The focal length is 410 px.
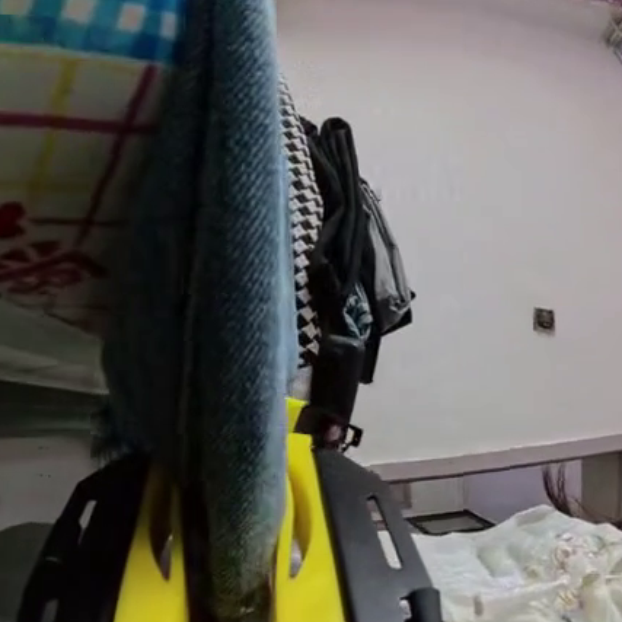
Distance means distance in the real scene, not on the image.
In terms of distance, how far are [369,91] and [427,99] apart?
0.253 m

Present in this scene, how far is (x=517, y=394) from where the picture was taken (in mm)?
1489

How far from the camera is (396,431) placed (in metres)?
1.425

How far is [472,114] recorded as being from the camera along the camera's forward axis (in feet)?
5.778

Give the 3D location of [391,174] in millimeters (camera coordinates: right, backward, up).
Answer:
(327, -1672, 562)

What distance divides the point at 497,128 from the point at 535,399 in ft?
3.864

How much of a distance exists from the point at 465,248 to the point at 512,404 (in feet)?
2.020

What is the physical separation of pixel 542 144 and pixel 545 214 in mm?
375

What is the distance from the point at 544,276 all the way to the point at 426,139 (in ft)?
2.377

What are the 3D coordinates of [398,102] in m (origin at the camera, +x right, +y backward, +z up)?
(0.399, -1.755, 0.930)

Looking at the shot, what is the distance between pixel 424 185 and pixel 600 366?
1.027 m

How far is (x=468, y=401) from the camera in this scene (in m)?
1.469

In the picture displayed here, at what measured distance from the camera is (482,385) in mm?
1487

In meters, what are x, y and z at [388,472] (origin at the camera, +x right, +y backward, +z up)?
(0.286, -1.362, -0.547)

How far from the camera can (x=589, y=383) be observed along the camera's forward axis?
1.524 metres

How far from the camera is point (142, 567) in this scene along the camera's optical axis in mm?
63

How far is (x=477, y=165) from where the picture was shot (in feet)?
5.586

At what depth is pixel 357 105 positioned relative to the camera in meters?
1.749
